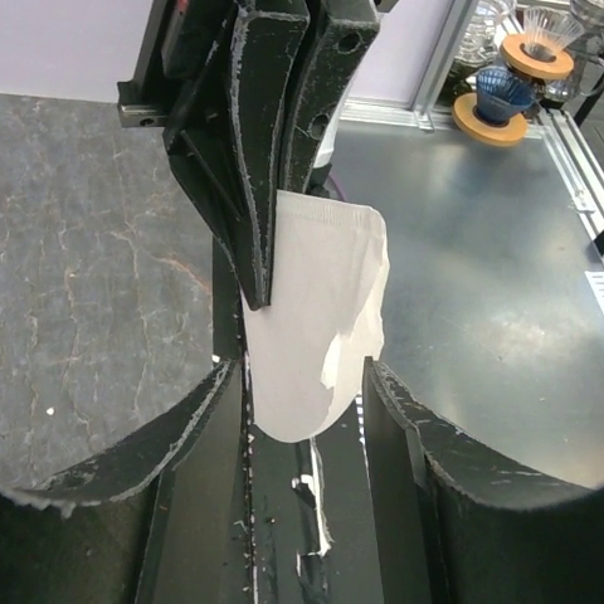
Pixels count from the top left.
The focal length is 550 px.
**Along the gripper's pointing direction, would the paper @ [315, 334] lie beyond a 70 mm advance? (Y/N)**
N.

